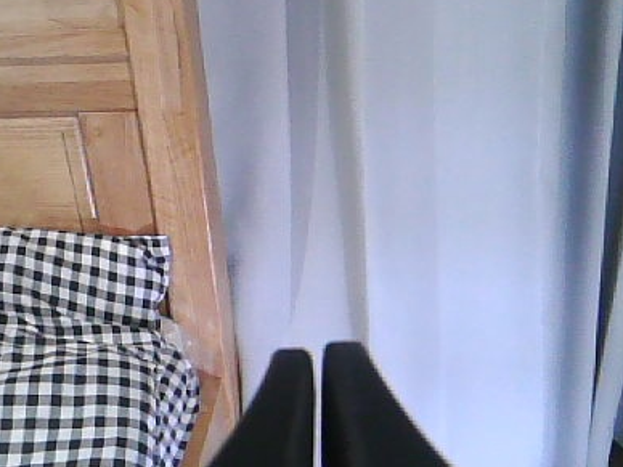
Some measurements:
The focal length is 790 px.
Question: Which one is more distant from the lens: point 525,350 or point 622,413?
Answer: point 622,413

